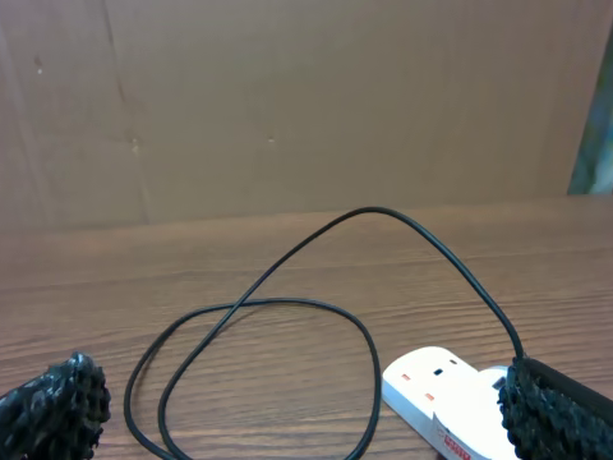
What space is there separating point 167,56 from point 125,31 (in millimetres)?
58

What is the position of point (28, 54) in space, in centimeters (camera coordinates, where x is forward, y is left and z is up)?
(52.8, 35.5, 22.5)

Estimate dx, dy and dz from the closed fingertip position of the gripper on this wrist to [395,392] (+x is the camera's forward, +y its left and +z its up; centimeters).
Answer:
(20.4, -6.3, -8.3)

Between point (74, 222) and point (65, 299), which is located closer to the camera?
point (65, 299)

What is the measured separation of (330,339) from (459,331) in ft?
0.395

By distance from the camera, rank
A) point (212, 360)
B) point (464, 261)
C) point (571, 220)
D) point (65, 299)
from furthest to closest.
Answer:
point (571, 220)
point (464, 261)
point (65, 299)
point (212, 360)

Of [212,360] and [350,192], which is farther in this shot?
[350,192]

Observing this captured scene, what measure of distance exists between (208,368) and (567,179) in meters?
0.630

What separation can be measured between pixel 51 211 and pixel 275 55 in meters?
0.397

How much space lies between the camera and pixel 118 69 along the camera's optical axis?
544mm

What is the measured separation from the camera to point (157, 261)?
0.524m

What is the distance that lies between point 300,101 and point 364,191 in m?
0.167

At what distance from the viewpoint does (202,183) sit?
0.615 metres

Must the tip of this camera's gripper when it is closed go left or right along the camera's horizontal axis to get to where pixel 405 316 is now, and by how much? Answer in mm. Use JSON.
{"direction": "right", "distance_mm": 97}

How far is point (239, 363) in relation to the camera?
0.358 metres

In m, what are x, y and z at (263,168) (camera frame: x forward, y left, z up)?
(0.613, 0.063, 0.091)

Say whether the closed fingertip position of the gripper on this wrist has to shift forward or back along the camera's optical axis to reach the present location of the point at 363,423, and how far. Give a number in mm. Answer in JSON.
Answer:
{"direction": "forward", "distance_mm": 204}

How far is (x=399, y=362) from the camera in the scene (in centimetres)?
31.7

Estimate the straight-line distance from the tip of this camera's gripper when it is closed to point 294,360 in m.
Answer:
0.275

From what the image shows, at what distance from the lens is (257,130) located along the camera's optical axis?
0.591 meters

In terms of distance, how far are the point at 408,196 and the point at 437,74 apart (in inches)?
7.18

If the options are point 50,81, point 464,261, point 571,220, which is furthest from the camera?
point 571,220

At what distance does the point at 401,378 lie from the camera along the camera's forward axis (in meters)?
0.303

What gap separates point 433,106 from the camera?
59.8 cm

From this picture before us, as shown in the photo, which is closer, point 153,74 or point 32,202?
point 153,74

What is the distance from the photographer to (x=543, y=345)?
364 mm

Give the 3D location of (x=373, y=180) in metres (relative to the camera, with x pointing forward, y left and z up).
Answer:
(0.636, -0.103, 0.076)
